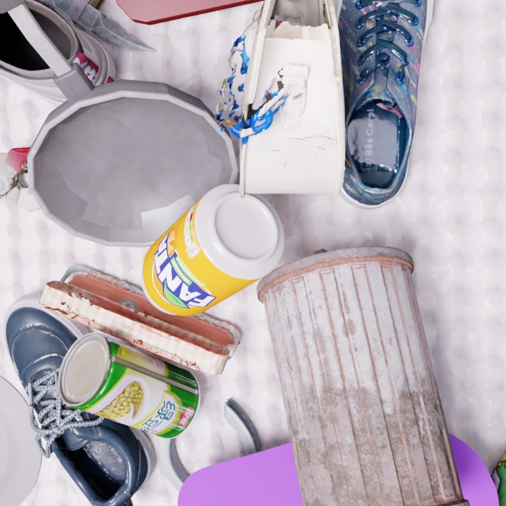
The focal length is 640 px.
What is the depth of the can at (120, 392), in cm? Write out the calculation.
Edges: (62, 360), (195, 414)
Actual span ≈ 13.0 cm
Span in the image = √((195 − 62)² + (414 − 360)²) = 144 px
Depth = focal length × actual span / span in the image = 640 × 13.0 / 144 = 57.8 cm
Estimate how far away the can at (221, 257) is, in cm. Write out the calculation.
Edges: (147, 299), (271, 206)
Actual span ≈ 13.2 cm
Span in the image = √((271 − 147)² + (299 − 206)²) = 155 px
Depth = focal length × actual span / span in the image = 640 × 13.2 / 155 = 54.5 cm
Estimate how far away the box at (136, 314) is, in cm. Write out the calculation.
Edges: (47, 282), (231, 356)
Actual span ≈ 18.6 cm
Span in the image = √((231 − 47)² + (356 − 282)²) = 198 px
Depth = focal length × actual span / span in the image = 640 × 18.6 / 198 = 60.1 cm
